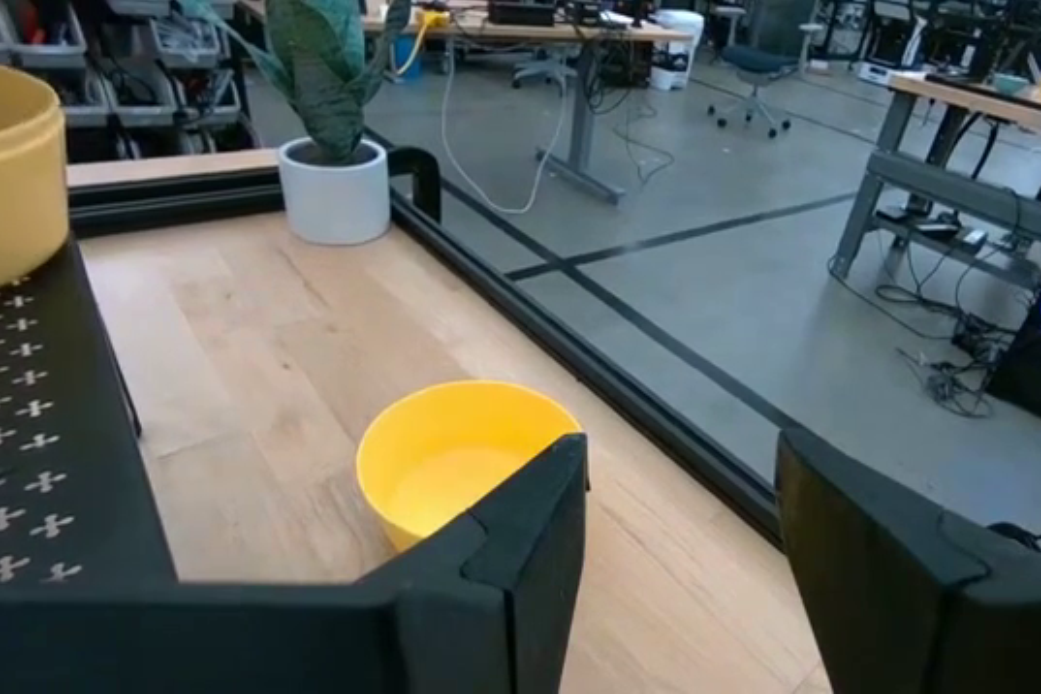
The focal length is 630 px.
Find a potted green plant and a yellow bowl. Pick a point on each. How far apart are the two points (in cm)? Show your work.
Potted green plant: pixel (313, 64), depth ≈ 50.9 cm
Yellow bowl: pixel (20, 245), depth ≈ 22.0 cm
Difference in the image plane ≈ 20.1 cm
Depth difference = 50.9 − 22.0 = 28.9 cm
Distance = √(difference in the image plane² + depth difference²) = √(20.1² + 28.9²) = 35.2 cm
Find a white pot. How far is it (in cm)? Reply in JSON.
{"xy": [334, 196], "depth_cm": 56.9}
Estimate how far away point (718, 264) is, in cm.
283.0
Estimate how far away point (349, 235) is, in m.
0.592
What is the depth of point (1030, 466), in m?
1.906
